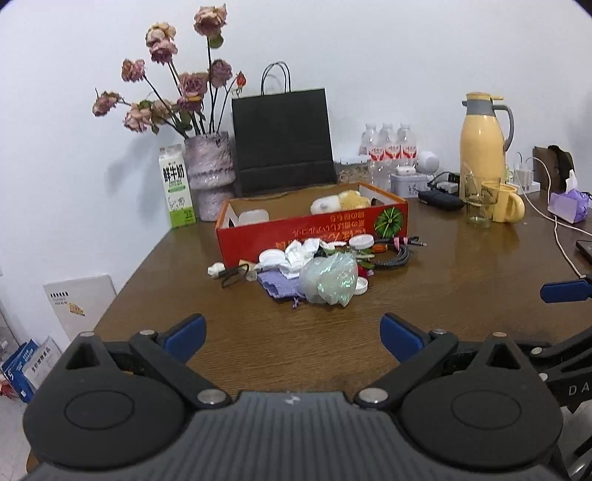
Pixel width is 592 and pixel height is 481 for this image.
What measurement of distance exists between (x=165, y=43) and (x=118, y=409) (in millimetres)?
661

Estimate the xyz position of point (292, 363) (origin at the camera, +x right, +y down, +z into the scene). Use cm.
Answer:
(-0.2, 10.9, 24.3)

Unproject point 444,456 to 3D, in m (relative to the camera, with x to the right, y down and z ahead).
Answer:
(0.029, 0.040, 0.035)

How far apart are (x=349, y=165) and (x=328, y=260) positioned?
1.619ft

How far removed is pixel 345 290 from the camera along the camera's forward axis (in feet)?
0.990

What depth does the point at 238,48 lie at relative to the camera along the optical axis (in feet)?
2.149

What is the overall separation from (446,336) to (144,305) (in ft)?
1.299

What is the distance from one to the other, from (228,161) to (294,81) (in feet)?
1.038

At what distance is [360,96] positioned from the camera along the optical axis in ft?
2.462

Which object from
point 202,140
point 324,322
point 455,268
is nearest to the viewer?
point 324,322

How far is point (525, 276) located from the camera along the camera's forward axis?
0.299 metres

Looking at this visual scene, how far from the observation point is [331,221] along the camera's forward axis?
44.2 centimetres

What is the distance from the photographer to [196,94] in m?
0.530

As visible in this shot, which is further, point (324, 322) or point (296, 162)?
point (296, 162)

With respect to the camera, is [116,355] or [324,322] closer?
[116,355]

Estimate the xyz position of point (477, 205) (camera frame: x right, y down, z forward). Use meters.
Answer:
(0.386, -0.089, 0.485)

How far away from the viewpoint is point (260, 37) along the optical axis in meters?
0.649

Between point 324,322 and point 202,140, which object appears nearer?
point 324,322

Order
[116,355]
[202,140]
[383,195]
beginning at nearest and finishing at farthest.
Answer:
1. [116,355]
2. [383,195]
3. [202,140]

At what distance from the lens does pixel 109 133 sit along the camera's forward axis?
2.286 ft

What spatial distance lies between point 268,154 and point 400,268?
46.9 centimetres

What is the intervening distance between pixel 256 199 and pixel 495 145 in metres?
0.630

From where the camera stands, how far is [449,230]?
1.613ft
